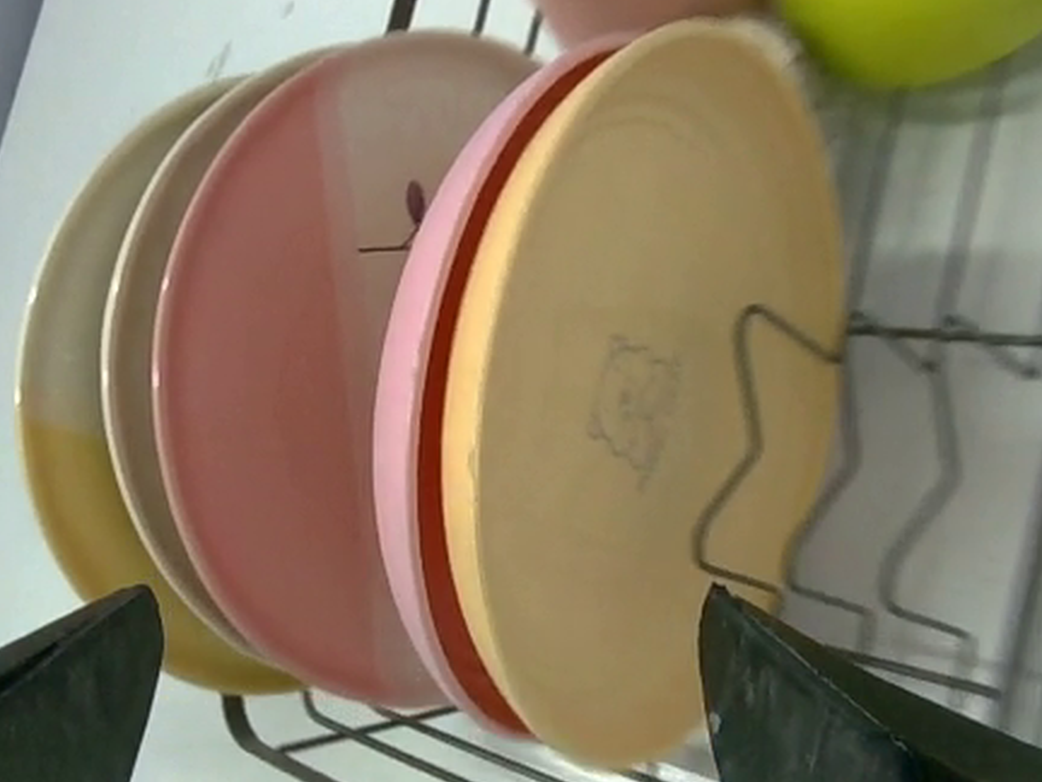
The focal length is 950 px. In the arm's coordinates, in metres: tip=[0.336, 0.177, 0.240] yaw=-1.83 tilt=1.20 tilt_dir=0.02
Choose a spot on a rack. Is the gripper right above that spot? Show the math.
Rack: pixel (951, 351)
Spot straight below the gripper: (822, 673)
Error right in the image ≈ 0.051 m
Error up in the image ≈ 0.107 m
Image right, in the arm's axes = (cos(yaw), sin(yaw)) = (cos(-1.83), sin(-1.83)) = (-0.256, -0.967)
Image up, in the arm's axes = (-sin(yaw), cos(yaw)) = (0.967, -0.256)
Move = error right * image right + error up * image up = 0.051 * (-0.256, -0.967) + 0.107 * (0.967, -0.256) = (0.090, -0.077) m
Target = tip + move = (0.336, 0.177) + (0.090, -0.077) = (0.426, 0.100) m
Length of the move = sqrt(0.090^2 + (-0.077)^2) = 0.118 m
Lined up (within 0.02 m)? 0.118 >= 0.02, so no
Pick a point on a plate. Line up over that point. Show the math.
Plate: pixel (666, 206)
Spot straight below the gripper: (822, 673)
Error right in the image ≈ 0.005 m, ignoring height (the point only appears left of the landing spot because of the viewpoint)
Error up in the image ≈ 0.113 m
Image right, in the arm's axes = (cos(yaw), sin(yaw)) = (cos(-1.83), sin(-1.83)) = (-0.256, -0.967)
Image up, in the arm's axes = (-sin(yaw), cos(yaw)) = (0.967, -0.256)
Move = error right * image right + error up * image up = 0.005 * (-0.256, -0.967) + 0.113 * (0.967, -0.256) = (0.108, -0.034) m
Target = tip + move = (0.336, 0.177) + (0.108, -0.034) = (0.444, 0.143) m
Length of the move = sqrt(0.108^2 + (-0.034)^2) = 0.113 m
Lined up already (within 0.02 m)? 0.113 >= 0.02, so no
